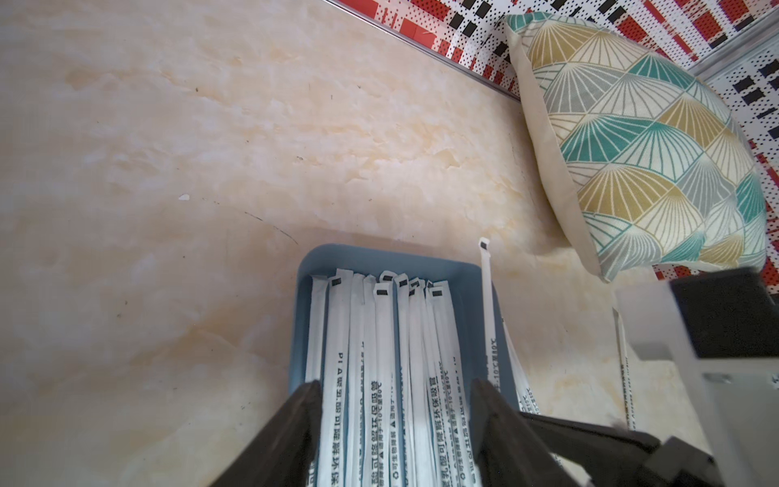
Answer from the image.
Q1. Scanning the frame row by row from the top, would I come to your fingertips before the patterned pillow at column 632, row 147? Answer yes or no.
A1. No

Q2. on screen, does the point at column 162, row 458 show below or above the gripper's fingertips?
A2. Below

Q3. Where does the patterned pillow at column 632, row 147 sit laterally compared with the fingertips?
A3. 29.0 cm right

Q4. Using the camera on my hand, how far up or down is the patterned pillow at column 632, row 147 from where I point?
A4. 3.3 cm up

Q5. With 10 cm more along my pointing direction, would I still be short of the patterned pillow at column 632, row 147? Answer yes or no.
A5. Yes

